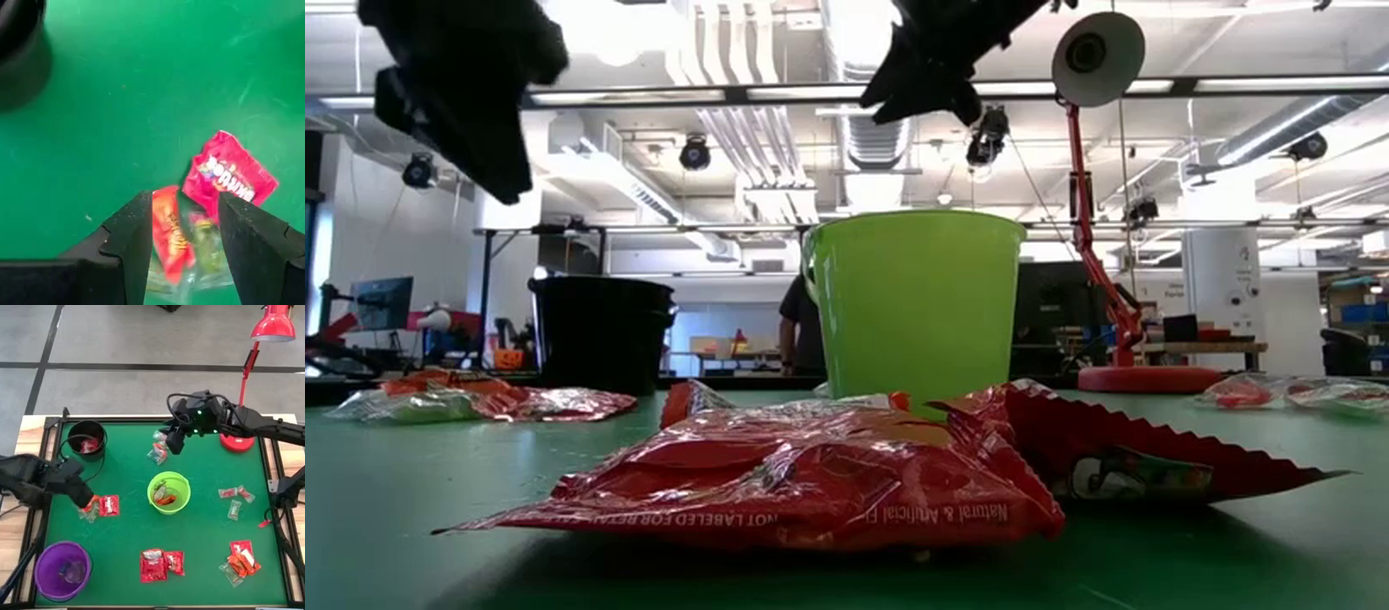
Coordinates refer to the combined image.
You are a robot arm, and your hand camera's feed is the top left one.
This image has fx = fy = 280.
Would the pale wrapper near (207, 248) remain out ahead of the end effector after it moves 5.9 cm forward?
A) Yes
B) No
A
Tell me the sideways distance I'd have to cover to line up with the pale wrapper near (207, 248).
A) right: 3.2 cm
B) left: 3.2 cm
A
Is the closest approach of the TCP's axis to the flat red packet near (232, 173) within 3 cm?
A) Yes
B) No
B
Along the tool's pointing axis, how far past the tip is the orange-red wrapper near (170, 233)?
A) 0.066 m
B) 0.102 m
B
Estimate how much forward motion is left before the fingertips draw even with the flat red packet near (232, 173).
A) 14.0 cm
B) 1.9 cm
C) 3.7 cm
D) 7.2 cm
A
